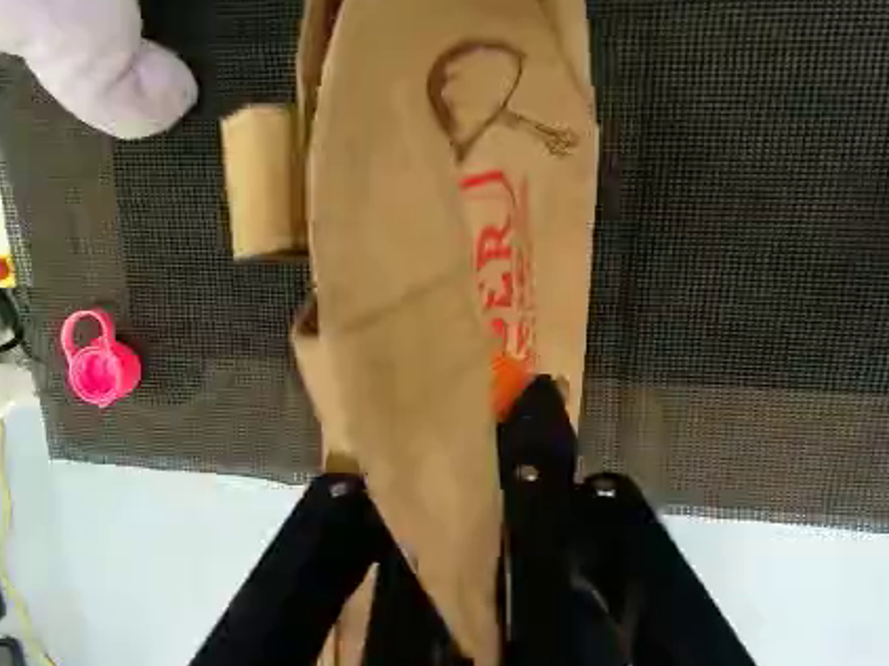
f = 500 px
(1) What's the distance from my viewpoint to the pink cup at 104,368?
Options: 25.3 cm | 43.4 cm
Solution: 43.4 cm
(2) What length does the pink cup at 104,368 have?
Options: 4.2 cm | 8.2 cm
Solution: 8.2 cm
